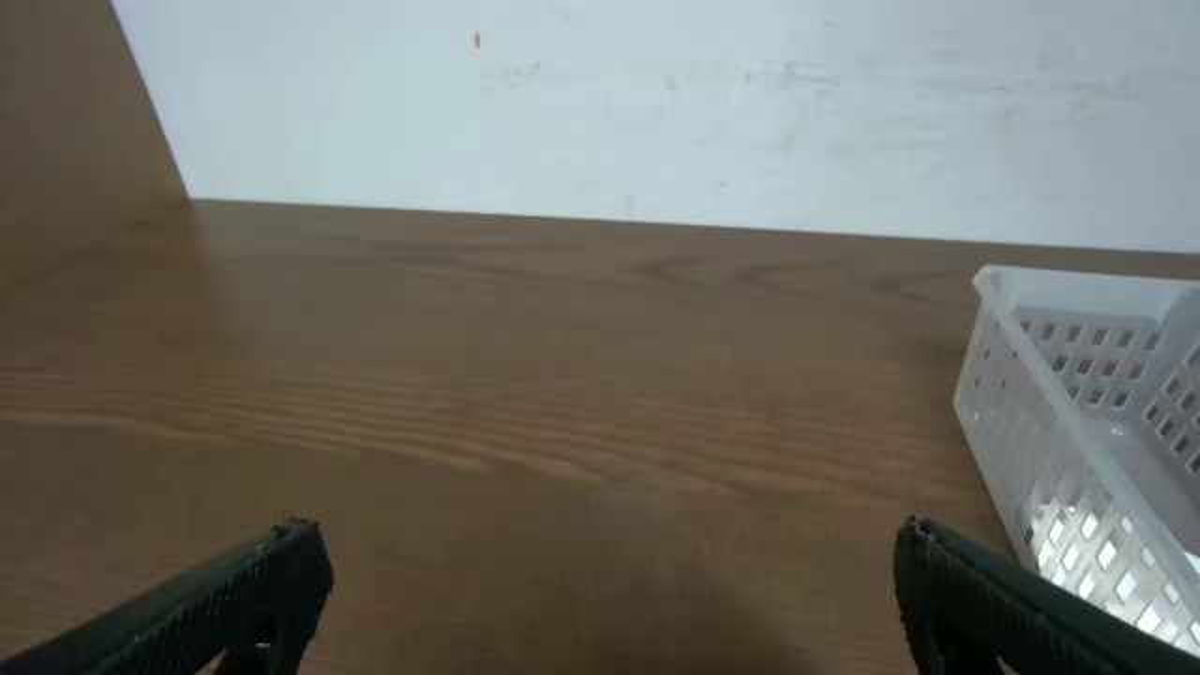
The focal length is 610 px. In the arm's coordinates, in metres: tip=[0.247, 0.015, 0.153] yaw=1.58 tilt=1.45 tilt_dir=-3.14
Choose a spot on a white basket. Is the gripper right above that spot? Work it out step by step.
White basket: pixel (1086, 432)
Where the gripper would land: below the picture
Gap right in the picture ≈ 0.192 m
Gap up in the picture ≈ 0.117 m
Picture right, in the arm's axes = (cos(yaw), sin(yaw)) = (cos(1.58), sin(1.58)) = (-0.009, 1.000)
Picture up, in the arm's axes = (-sin(yaw), cos(yaw)) = (-1.000, -0.009)
Move = gap right · picture right + gap up · picture up = 0.192 · (-0.009, 1.000) + 0.117 · (-1.000, -0.009) = (-0.119, 0.191) m
New position = tip + move = (0.247, 0.015) + (-0.119, 0.191) = (0.128, 0.206) m
Length of the move = √((-0.119)² + 0.191²) = 0.225 m
Lined up (within 0.02 m)? 0.225 ≥ 0.02, so no
